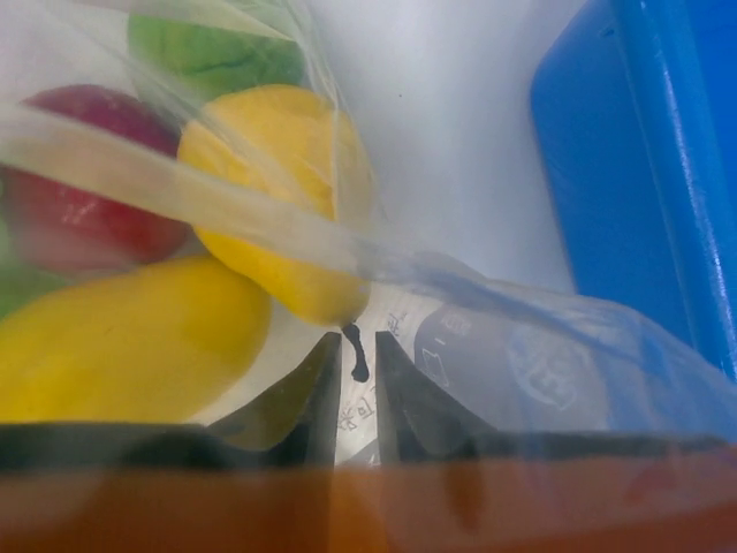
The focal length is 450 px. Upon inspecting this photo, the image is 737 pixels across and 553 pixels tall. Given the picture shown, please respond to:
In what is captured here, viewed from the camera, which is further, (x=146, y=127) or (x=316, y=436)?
(x=146, y=127)

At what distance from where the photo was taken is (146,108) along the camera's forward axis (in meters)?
0.19

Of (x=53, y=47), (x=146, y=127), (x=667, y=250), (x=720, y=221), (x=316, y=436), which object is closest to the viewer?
(x=316, y=436)

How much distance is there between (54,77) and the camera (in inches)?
7.92

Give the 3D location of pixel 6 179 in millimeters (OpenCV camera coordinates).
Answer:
(-133, -37, 163)

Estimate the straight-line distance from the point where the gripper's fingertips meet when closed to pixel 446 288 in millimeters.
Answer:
98

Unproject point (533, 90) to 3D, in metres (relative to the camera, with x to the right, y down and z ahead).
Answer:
(0.083, -0.095, 0.225)

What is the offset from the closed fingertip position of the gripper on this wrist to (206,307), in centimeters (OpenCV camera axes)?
(-5.7, -1.0, 1.9)

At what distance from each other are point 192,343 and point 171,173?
2.54 inches

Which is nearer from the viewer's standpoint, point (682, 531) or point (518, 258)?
point (682, 531)

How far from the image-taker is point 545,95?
21.0 cm

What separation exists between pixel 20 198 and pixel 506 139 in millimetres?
217

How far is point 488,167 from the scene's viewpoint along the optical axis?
23.6 centimetres

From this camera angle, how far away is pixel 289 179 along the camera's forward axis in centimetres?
15.3

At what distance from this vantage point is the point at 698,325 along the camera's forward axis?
0.13m

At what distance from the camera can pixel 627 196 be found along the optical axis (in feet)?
0.54

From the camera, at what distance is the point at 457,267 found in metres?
0.24

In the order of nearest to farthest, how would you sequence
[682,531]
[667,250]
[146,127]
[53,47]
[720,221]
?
[682,531] < [720,221] < [667,250] < [146,127] < [53,47]

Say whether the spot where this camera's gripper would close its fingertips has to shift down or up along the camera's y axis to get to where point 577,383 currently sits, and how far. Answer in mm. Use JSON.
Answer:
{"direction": "down", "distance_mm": 33}

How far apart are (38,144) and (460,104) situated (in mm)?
187

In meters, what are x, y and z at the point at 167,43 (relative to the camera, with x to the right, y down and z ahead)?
(-0.090, -0.106, 0.199)

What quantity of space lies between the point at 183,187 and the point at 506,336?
0.17 meters

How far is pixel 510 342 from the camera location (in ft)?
0.79

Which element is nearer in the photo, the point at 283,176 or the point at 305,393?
the point at 305,393

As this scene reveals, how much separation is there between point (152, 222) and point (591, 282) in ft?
0.66

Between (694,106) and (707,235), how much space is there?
0.112 feet

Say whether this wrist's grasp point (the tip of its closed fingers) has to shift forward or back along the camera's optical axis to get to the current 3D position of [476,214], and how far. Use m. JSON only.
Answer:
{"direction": "forward", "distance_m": 0.089}
